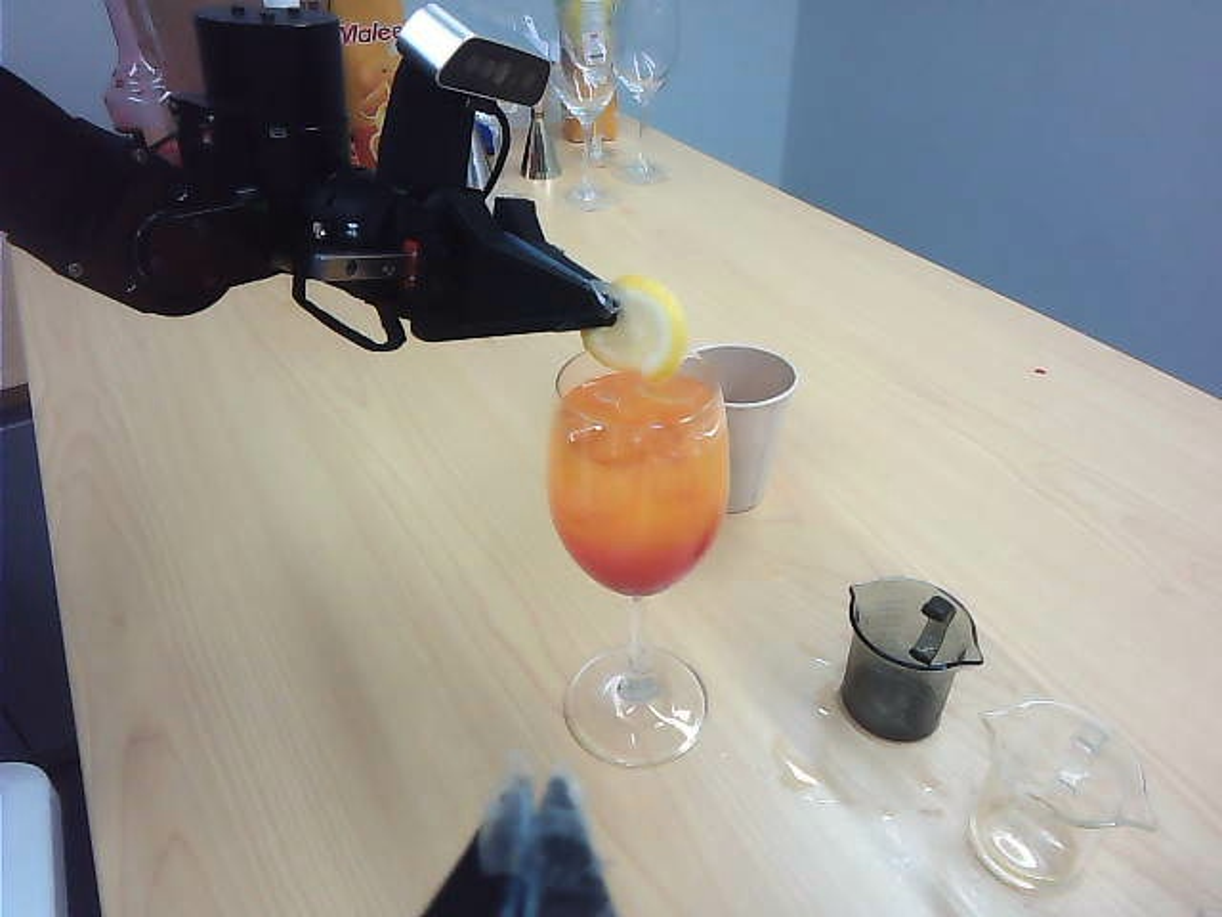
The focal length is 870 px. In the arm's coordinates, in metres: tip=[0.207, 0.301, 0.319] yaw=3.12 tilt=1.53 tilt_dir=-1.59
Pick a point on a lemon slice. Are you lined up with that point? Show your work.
Lemon slice: pixel (646, 339)
Spot straight below the gripper: below the image
Gap right in the image ≈ 0.013 m
Gap up in the image ≈ 0.258 m
Image right, in the arm's axes = (cos(yaw), sin(yaw)) = (cos(3.12), sin(3.12)) = (-1.000, 0.022)
Image up, in the arm's axes = (-sin(yaw), cos(yaw)) = (-0.022, -1.000)
Move = gap right * image right + gap up * image up = 0.013 * (-1.000, 0.022) + 0.258 * (-0.022, -1.000) = (-0.019, -0.258) m
Target = tip + move = (0.207, 0.301) + (-0.019, -0.258) = (0.188, 0.043) m
Distance to move = sqrt((-0.019)^2 + (-0.258)^2) = 0.259 m
Lined up (within 0.02 m)? 0.259 >= 0.02, so no
